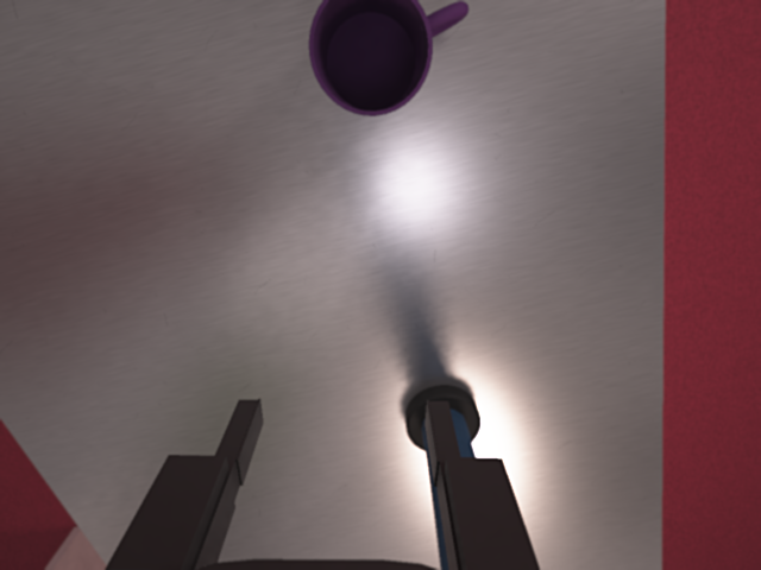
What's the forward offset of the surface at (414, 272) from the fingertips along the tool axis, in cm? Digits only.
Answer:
29.0
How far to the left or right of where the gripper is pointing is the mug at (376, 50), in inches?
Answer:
right: 0.5
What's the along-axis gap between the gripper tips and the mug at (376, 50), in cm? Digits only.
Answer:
29.6
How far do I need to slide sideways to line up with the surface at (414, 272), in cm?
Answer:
right: 5.2
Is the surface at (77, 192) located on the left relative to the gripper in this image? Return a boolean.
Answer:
true
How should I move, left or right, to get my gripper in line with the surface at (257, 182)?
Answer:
left
